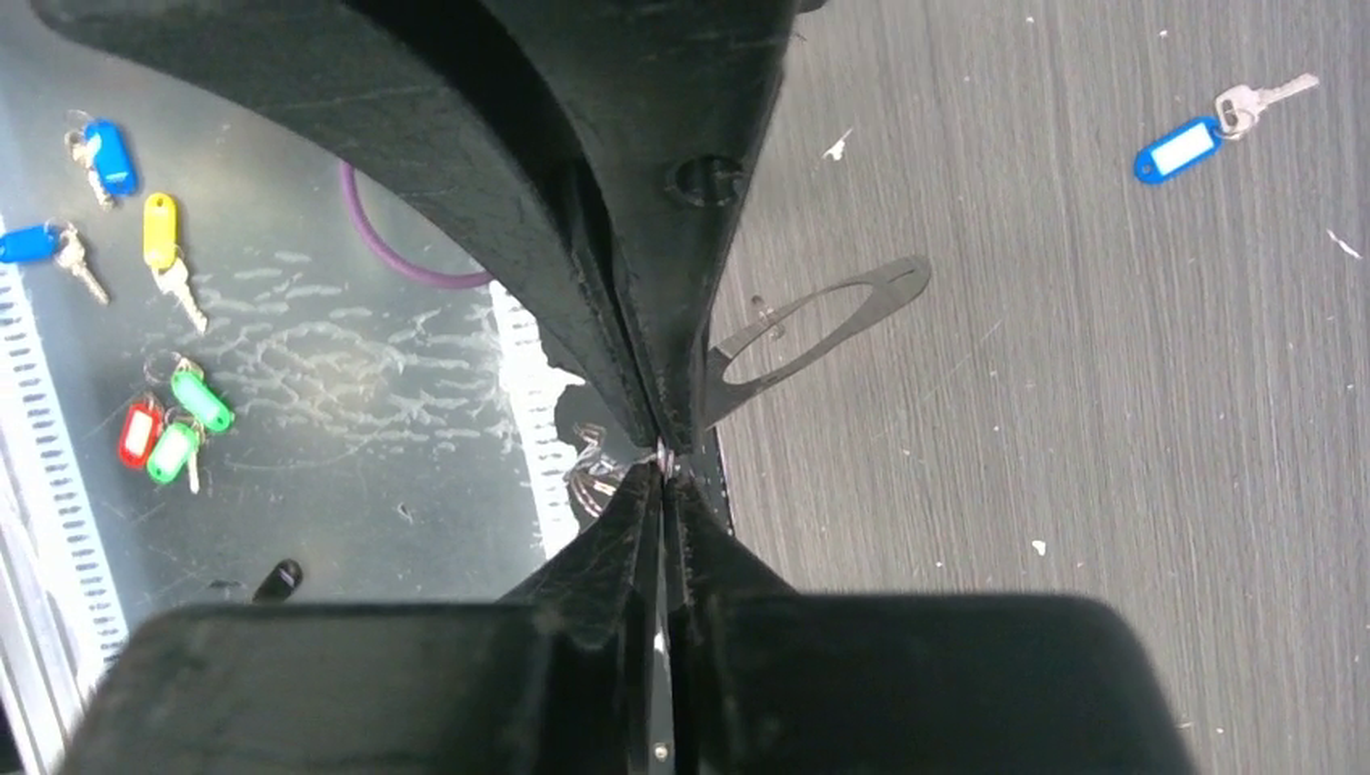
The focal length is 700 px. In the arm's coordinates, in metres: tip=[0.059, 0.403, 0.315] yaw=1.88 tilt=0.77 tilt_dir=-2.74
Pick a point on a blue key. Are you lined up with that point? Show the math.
Blue key: at (1191, 144)
Going straight down, the gripper lands at: (713, 374)
Error right in the image ≈ 0.271 m
Error up in the image ≈ 0.133 m
Image right, in the arm's axes = (cos(yaw), sin(yaw)) = (cos(1.88), sin(1.88)) = (-0.304, 0.953)
Image up, in the arm's axes = (-sin(yaw), cos(yaw)) = (-0.953, -0.304)
Move = error right × image right + error up × image up = 0.271 × (-0.304, 0.953) + 0.133 × (-0.953, -0.304) = (-0.209, 0.218) m
Target = tip + move = (0.059, 0.403) + (-0.209, 0.218) = (-0.150, 0.621) m
Distance to move = √((-0.209)² + 0.218²) = 0.302 m
Lined up (within 0.02 m)? 0.302 ≥ 0.02, so no
